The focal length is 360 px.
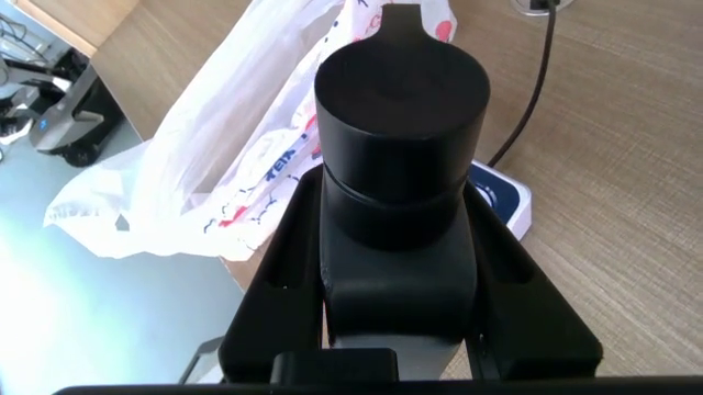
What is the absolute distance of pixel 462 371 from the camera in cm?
23.2

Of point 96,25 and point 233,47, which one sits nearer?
point 233,47

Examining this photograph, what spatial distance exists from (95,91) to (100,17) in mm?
1202

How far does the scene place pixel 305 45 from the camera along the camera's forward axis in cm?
40.0

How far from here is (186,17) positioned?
19.56 inches

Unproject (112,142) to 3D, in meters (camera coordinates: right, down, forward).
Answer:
(-1.100, -0.251, 1.634)

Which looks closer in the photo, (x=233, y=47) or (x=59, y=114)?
(x=233, y=47)

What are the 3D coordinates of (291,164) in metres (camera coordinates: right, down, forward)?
(-0.054, -0.029, 0.322)

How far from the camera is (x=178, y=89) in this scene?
0.450 metres

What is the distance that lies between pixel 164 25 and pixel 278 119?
33.6cm

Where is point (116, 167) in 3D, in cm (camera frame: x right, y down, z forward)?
(-19.5, -2.4, 29.5)

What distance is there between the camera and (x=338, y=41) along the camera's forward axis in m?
0.291

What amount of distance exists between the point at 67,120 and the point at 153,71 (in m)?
1.437

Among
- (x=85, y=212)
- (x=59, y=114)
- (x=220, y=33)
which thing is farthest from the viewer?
(x=59, y=114)

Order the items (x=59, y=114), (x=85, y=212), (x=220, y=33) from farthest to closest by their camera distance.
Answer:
(x=59, y=114) > (x=220, y=33) > (x=85, y=212)

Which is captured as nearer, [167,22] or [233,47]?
[233,47]

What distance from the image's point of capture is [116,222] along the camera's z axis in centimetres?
30.0

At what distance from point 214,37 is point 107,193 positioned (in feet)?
0.855

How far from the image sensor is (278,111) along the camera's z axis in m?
0.318

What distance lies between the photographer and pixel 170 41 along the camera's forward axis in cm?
49.4

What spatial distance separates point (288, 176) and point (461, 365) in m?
0.207

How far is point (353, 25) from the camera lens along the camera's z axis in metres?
0.289

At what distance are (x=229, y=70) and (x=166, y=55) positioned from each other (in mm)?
188
